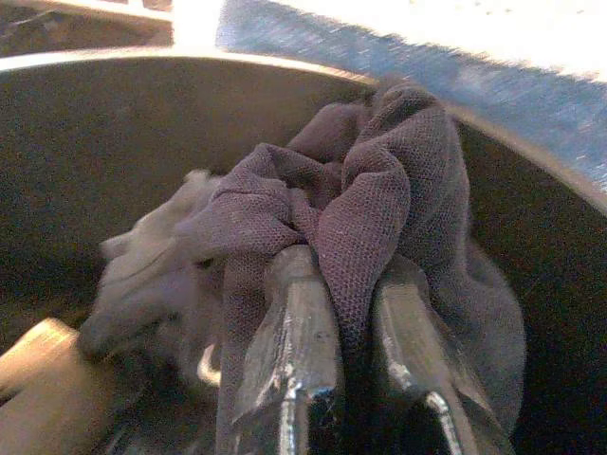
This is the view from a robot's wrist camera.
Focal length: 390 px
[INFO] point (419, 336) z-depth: 6.1 centimeters
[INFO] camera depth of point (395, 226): 8.3 centimeters
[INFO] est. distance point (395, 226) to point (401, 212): 0.5 centimeters
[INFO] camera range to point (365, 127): 11.3 centimeters
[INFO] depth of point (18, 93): 14.3 centimeters
